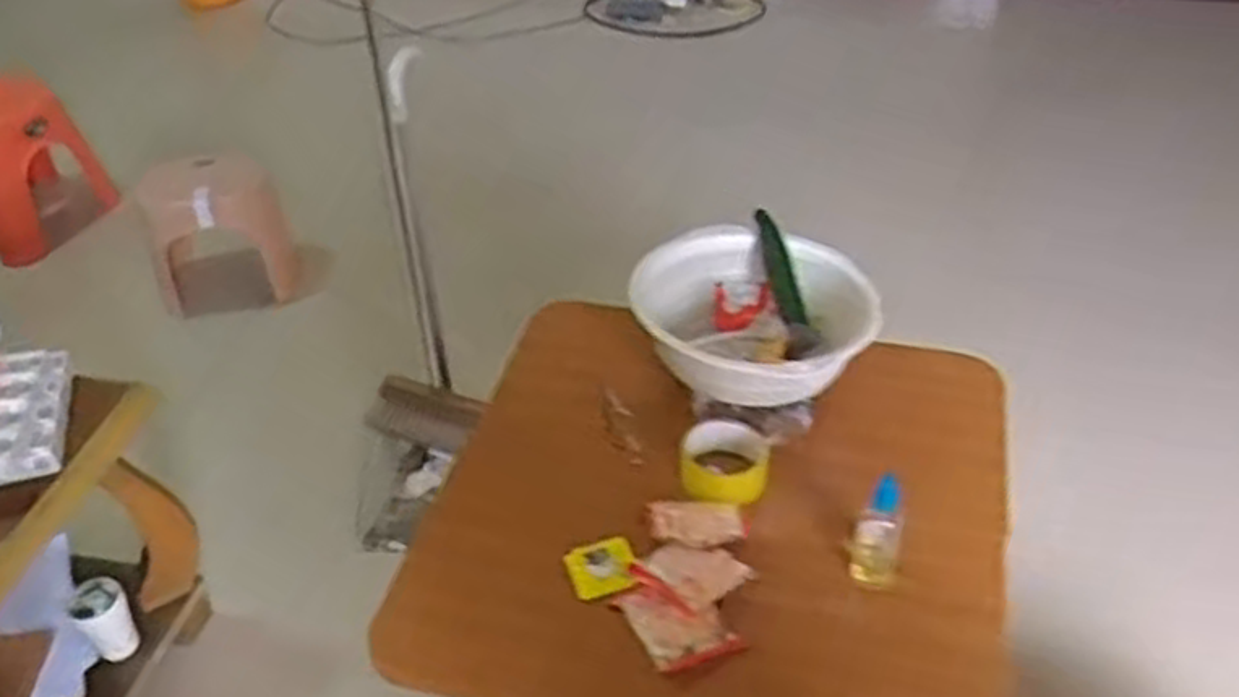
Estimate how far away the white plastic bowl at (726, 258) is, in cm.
126.3
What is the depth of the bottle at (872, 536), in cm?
104.5
